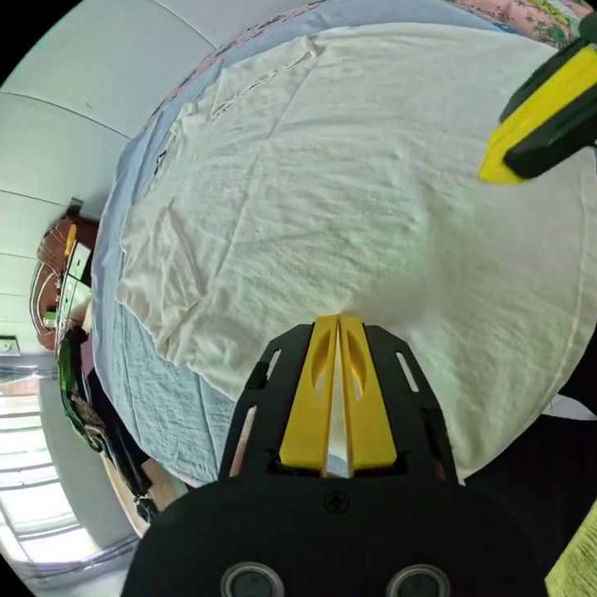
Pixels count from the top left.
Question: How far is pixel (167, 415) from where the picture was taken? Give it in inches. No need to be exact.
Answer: It's about 14 inches away.

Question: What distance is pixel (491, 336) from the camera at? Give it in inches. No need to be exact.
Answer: Estimated at 5 inches.

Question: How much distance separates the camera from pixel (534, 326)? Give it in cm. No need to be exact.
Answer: It's 12 centimeters away.

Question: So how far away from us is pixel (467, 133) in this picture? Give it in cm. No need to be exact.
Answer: Somewhere near 16 centimeters.

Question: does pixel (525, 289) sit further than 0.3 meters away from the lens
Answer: no

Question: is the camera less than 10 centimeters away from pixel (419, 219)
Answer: no

